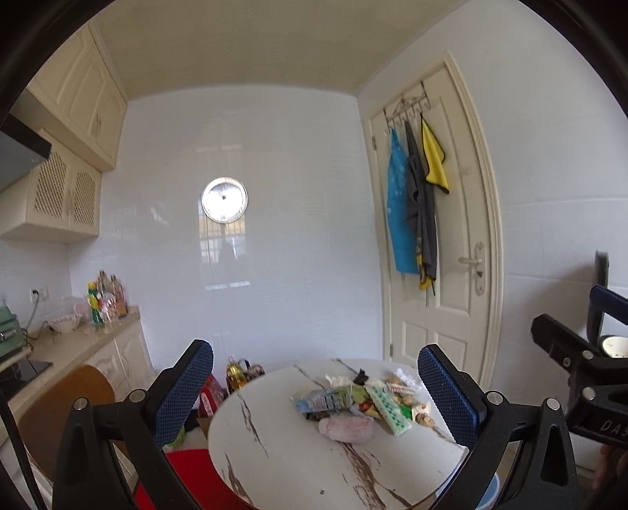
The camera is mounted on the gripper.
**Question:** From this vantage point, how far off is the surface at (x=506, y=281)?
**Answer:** About 88.7 centimetres.

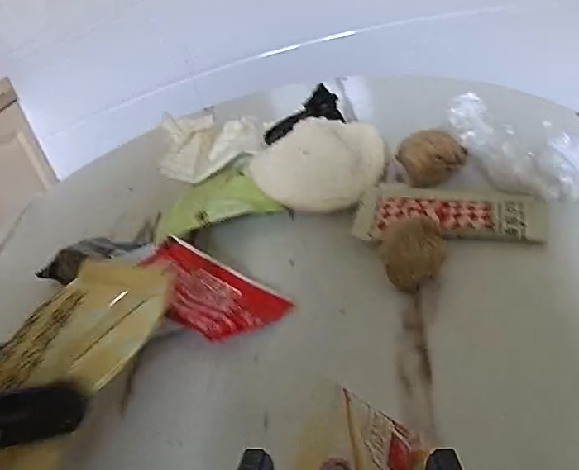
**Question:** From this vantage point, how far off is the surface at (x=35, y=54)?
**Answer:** About 130.5 centimetres.

